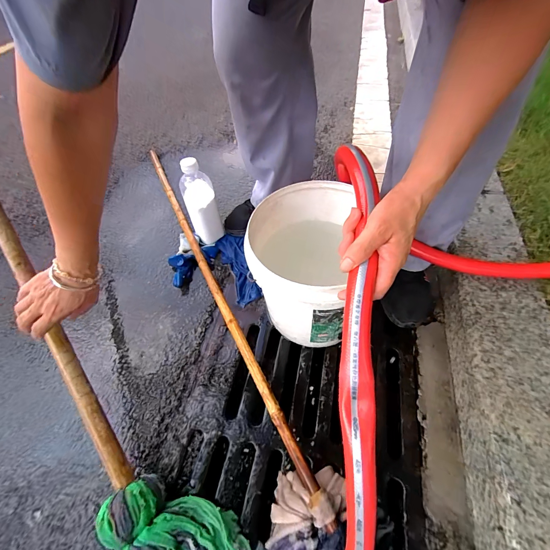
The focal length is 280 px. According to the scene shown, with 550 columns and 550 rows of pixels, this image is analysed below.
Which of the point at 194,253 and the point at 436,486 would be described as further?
the point at 194,253

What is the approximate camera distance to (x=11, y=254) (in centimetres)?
53.7

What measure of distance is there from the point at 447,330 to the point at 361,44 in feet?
6.050

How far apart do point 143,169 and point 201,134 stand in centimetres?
29.2

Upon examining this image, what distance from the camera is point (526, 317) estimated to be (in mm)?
527

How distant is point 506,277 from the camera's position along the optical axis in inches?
22.46

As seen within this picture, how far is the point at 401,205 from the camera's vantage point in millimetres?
301

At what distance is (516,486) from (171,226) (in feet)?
3.015

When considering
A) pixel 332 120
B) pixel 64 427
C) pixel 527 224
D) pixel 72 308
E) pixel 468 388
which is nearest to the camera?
pixel 72 308

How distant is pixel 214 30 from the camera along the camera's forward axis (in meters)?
0.449

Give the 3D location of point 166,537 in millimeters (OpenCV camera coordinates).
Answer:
(-159, 387, 418)

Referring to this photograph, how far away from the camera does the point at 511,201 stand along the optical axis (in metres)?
0.695

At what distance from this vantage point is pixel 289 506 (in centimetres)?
44.4

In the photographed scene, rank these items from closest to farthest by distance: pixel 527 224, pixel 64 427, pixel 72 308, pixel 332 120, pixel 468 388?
pixel 72 308, pixel 468 388, pixel 64 427, pixel 527 224, pixel 332 120

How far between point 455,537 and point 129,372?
0.649 metres

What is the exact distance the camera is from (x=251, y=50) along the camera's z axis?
457 mm

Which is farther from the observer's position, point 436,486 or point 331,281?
point 331,281

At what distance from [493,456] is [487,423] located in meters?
0.044

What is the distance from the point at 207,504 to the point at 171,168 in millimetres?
996

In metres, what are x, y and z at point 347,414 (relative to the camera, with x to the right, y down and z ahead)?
(0.077, 0.149, 0.303)

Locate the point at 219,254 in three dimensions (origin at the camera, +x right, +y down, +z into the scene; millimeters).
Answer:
(-155, -56, 792)

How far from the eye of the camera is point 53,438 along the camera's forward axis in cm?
54.9
